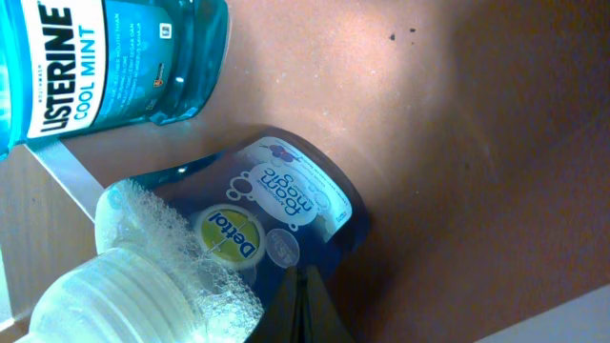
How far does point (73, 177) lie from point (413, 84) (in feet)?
0.497

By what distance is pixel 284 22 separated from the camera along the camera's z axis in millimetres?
156

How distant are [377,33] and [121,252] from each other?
0.131 metres

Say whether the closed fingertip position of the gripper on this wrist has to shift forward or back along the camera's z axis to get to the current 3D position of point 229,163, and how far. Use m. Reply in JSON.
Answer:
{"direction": "forward", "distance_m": 0.034}

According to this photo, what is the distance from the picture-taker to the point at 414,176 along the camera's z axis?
0.151 m

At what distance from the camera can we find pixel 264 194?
121 millimetres

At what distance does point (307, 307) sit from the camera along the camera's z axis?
0.223 ft

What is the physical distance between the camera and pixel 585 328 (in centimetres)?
13.6

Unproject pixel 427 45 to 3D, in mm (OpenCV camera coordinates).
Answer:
(51, -54, 130)

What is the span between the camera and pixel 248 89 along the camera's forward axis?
0.180m

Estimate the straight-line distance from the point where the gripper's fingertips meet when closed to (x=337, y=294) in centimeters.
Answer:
11.5

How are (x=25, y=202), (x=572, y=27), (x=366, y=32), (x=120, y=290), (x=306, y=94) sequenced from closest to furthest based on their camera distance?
(x=120, y=290)
(x=572, y=27)
(x=366, y=32)
(x=306, y=94)
(x=25, y=202)

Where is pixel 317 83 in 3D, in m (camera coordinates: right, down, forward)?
(0.006, -0.046, 0.159)

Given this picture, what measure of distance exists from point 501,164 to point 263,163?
0.102 m

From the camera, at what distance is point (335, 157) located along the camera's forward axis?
16.8 cm

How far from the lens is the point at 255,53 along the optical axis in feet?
0.558

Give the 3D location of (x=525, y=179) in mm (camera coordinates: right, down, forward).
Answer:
(92, 3, 128)

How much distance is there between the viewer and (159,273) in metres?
0.088

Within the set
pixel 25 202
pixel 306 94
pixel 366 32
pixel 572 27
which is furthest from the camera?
pixel 25 202

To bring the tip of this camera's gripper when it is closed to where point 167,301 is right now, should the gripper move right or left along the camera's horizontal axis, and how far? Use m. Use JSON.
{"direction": "left", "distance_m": 0.038}

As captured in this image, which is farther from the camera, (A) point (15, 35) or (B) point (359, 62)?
(B) point (359, 62)

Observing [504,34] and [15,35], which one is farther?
[504,34]

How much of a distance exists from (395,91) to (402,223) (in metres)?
0.067

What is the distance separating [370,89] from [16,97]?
0.440 ft

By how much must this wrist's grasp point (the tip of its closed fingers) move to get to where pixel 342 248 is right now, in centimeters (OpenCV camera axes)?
(1.8, 0.1, 4.6)

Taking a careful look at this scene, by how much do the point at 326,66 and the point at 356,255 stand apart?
0.108m

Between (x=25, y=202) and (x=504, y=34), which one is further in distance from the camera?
(x=25, y=202)
